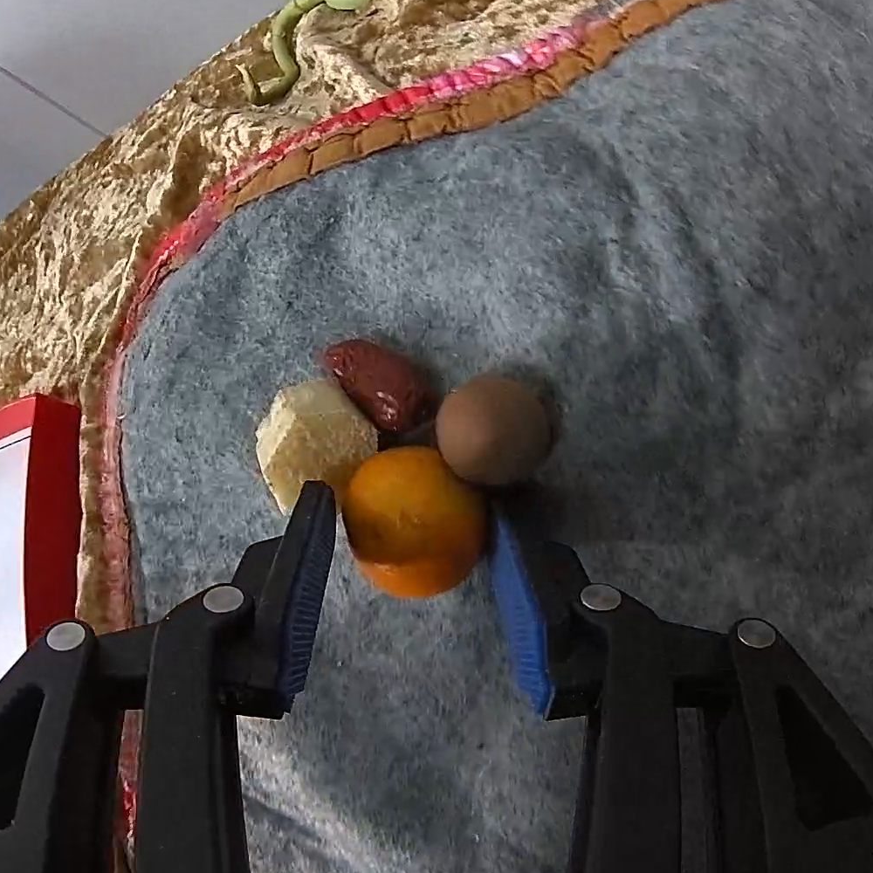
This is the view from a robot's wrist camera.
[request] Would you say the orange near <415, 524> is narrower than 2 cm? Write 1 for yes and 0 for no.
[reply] 0
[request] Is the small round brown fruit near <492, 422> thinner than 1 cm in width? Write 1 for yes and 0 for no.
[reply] 0
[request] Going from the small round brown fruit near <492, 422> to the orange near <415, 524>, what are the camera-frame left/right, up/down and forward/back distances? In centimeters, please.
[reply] 1.5 left, then 2.0 down, then 0.1 back
